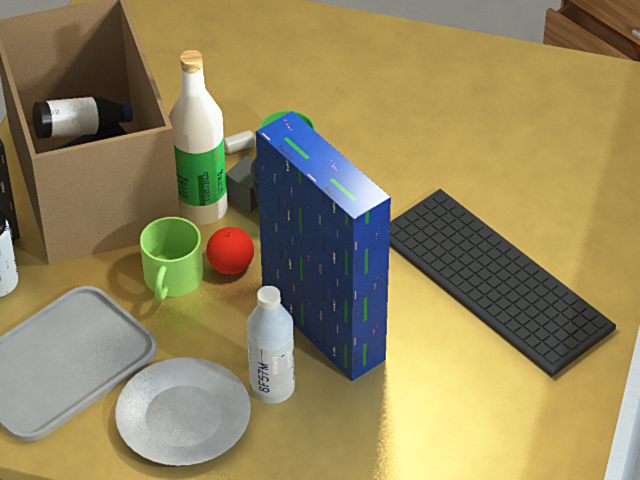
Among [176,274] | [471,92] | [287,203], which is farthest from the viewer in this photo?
[471,92]

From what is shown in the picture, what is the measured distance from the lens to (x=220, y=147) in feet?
9.20

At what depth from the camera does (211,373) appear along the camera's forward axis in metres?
2.69

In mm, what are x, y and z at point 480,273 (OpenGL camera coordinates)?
(231, -48, -2804)

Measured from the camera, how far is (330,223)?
2509mm

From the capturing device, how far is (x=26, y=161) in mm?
2805

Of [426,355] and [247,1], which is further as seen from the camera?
[247,1]

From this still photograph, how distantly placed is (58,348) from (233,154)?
0.45 metres

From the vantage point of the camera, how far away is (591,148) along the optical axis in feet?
9.84

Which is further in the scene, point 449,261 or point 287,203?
point 449,261

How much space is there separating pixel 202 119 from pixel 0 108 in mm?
1441

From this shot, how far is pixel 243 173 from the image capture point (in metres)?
2.90

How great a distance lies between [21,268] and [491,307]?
0.69m

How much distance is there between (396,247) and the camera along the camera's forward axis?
2847 mm

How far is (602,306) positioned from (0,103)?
1.75m

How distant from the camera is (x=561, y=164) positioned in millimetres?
2975

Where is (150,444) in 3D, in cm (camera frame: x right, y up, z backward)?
(-22.7, -27.4, -261.0)
